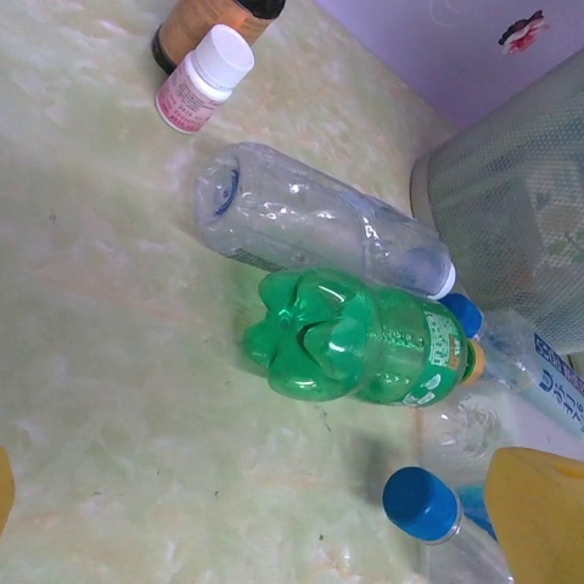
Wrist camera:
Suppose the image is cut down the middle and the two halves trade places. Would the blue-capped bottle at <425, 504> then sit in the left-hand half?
yes
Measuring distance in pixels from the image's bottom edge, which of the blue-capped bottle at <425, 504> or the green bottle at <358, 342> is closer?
the blue-capped bottle
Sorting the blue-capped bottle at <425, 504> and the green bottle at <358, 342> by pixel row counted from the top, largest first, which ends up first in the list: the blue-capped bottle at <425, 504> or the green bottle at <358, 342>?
the blue-capped bottle
